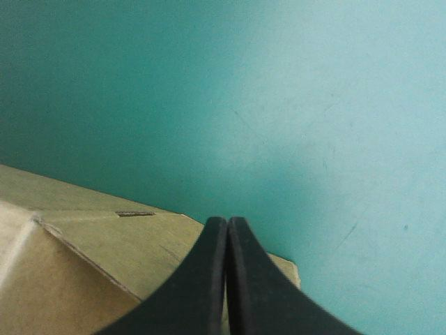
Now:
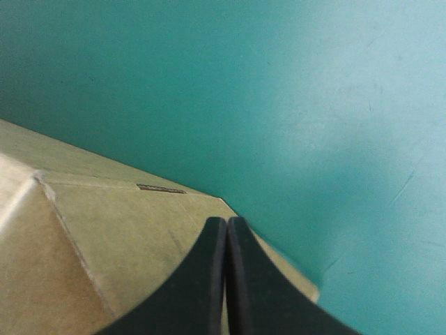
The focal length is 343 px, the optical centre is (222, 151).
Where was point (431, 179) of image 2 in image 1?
[369, 230]
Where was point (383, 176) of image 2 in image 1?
[331, 225]
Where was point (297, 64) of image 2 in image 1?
[264, 116]
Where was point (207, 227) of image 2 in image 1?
on the gripper
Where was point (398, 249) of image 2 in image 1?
[339, 291]
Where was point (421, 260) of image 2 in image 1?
[358, 301]
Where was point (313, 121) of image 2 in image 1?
[274, 170]
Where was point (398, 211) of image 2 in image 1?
[342, 257]
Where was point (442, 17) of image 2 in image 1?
[388, 94]
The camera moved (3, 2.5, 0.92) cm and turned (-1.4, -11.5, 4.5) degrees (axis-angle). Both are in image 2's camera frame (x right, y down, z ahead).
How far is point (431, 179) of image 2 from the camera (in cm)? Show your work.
Match in image 1: (369, 230)
Lens distortion: small
With the camera's turn undone = (369, 230) rotated by (1.4, 11.5, -4.5) degrees = (465, 214)
Disparity in y = 214 - 179 = 35 px
Pixels from centre = 214 - 151 = 63 px
Depth = (focal length * move down - pixels from centre * move ahead) / disparity = (343 * 2.5 - 63 * 0.92) / 35 = (857.5 - 57.96) / 35 = 799.54 / 35 = 22.8 cm
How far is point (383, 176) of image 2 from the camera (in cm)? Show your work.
Match in image 1: (331, 225)
Lens distortion: small
With the camera's turn undone = (331, 225) rotated by (1.4, 11.5, -4.5) degrees = (418, 210)
Disparity in x = 418 - 383 = 35 px
Pixels from centre = 418 - 222 = 196 px
Depth = (focal length * move right - pixels from centre * move ahead) / disparity = (343 * 3 - 196 * 0.92) / 35 = (1029 - 180.32) / 35 = 848.68 / 35 = 24.2 cm
